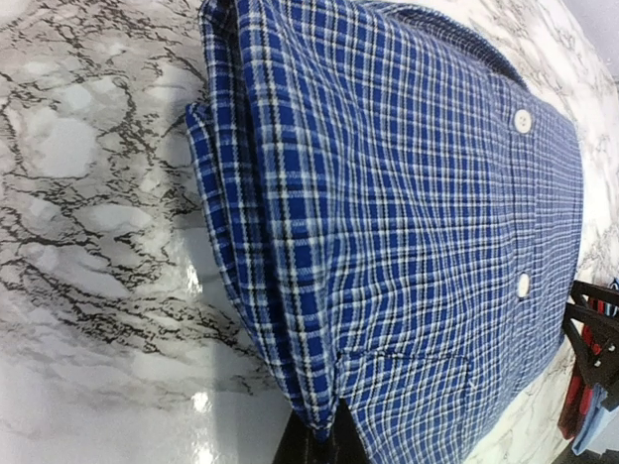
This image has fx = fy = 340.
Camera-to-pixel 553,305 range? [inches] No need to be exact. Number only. 9
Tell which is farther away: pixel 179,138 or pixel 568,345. pixel 568,345
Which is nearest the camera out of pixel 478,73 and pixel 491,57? pixel 478,73
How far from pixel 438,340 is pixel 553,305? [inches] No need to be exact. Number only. 6
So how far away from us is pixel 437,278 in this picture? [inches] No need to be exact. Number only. 5
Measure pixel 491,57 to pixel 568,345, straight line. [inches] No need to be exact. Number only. 13
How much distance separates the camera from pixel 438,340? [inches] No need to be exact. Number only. 5
